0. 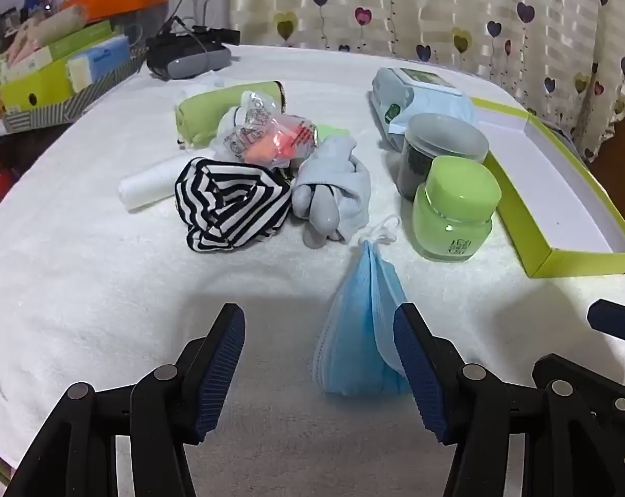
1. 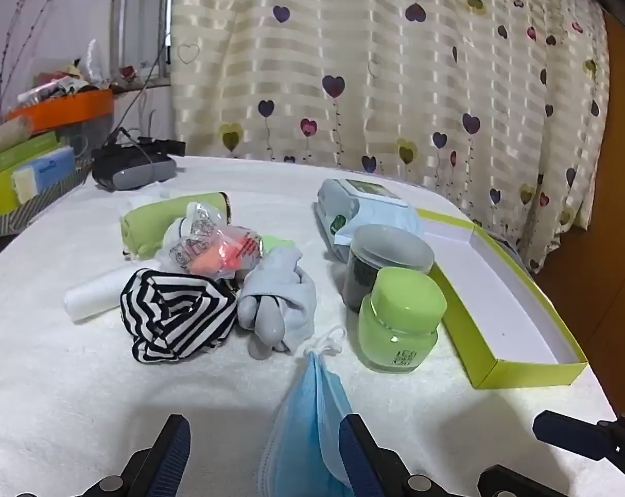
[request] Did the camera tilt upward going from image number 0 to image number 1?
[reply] Yes.
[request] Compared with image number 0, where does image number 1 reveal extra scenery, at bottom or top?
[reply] Top.
